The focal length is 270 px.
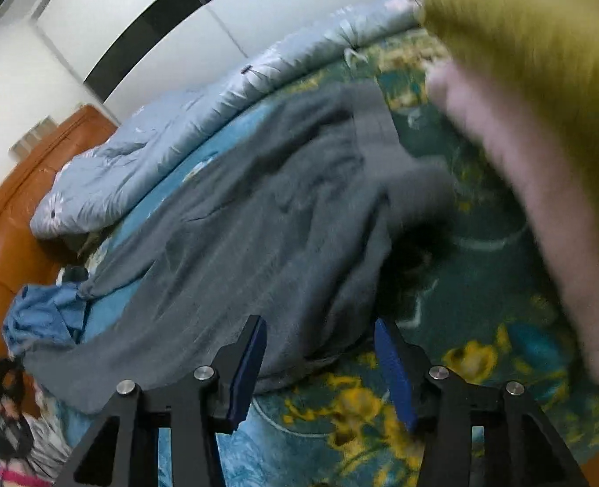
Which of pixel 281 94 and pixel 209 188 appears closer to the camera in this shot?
pixel 209 188

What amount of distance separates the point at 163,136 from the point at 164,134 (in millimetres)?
18

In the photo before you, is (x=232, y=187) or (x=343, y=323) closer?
(x=343, y=323)

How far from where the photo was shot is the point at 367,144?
21.2cm

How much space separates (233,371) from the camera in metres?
0.08

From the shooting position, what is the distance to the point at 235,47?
1.34 m

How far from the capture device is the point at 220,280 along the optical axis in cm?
22.3

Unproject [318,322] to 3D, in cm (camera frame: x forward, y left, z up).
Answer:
(13.3, -0.9, -4.0)

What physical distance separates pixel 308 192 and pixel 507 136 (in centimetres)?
14.8

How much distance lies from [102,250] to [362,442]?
36.54 inches

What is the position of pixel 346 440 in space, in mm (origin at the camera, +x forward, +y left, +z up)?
(111, -23, -101)

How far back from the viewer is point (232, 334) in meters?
0.18

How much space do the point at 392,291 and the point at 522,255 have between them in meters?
0.08

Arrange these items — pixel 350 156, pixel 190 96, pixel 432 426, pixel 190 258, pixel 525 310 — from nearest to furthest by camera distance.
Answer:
pixel 432 426, pixel 525 310, pixel 350 156, pixel 190 258, pixel 190 96

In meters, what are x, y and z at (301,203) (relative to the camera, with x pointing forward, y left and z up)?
(0.208, -0.001, 0.031)

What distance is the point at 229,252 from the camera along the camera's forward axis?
236mm

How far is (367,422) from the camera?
0.11 meters

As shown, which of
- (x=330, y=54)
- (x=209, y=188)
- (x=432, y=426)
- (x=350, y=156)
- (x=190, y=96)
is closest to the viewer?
(x=432, y=426)

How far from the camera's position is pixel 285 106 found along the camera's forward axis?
307mm

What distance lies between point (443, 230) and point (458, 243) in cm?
1.4

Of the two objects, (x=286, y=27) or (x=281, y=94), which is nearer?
(x=281, y=94)

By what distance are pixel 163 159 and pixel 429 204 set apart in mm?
699

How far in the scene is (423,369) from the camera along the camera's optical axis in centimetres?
7.5
